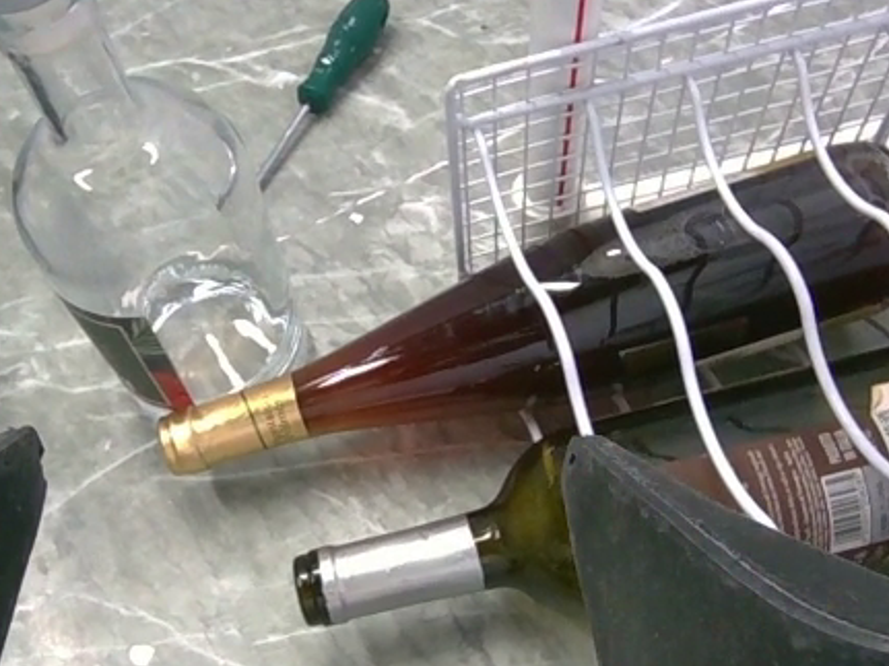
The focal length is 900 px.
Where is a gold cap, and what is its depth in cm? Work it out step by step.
Pixel: (246, 421)
Opposite edges: (161, 449), (297, 406)
Size in pixels = √((297 − 161)² + (449 − 406)²) = 143 px
Real size ≈ 6.1 cm
Distance from the camera = focal length × real size / size in pixels = 900 × 6.1 / 143 = 38.4 cm
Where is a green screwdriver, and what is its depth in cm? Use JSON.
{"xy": [361, 19], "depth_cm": 52.7}
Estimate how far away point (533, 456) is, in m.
0.341
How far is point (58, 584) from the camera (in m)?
0.403
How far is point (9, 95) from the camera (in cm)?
57.5
